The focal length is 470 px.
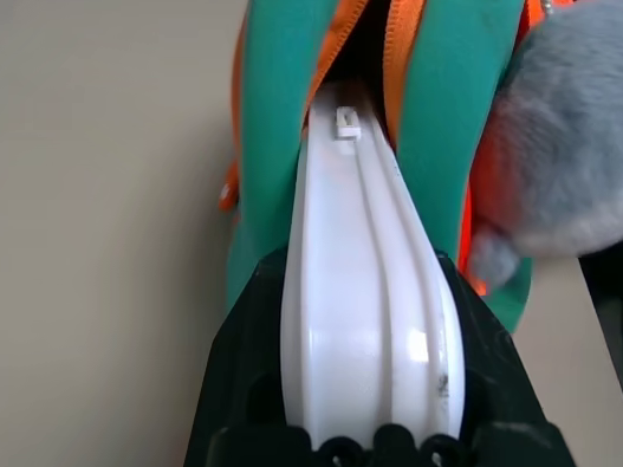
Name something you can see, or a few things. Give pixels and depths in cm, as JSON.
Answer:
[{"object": "pencil case", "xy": [363, 298], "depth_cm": 7.8}]

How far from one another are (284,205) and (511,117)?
6.8 centimetres

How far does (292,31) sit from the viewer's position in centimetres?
12.9

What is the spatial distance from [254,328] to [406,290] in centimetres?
2.8

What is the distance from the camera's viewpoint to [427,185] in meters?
0.133

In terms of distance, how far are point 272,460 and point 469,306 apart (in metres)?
0.047

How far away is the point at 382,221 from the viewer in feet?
0.302

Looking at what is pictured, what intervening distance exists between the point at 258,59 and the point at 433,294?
87 mm

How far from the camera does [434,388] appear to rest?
0.069m

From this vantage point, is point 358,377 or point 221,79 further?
point 221,79

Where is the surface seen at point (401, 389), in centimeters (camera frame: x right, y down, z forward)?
(1.3, 2.3, 6.9)

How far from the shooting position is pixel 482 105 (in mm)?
126

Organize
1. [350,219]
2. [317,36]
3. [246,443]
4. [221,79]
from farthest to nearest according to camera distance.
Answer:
[221,79]
[317,36]
[350,219]
[246,443]

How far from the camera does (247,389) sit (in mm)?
75

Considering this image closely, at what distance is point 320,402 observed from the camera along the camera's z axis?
0.070 metres

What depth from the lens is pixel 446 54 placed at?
0.406 feet

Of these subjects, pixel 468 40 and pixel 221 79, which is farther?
pixel 221 79

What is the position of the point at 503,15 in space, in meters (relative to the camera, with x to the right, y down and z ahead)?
(0.051, -0.058, 0.125)
